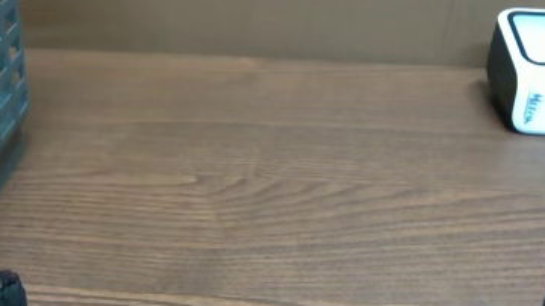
(1) Which is nearer to the camera, would you say: the spot at x=353, y=26 or the spot at x=120, y=240?
Solution: the spot at x=120, y=240
(2) Give me the depth of the spot at x=180, y=105. (Unit: millimetres)
Solution: 517 mm
(3) Tell me the distance between the camera and the spot at x=235, y=88. (Unit: millimetres)
Solution: 554 mm
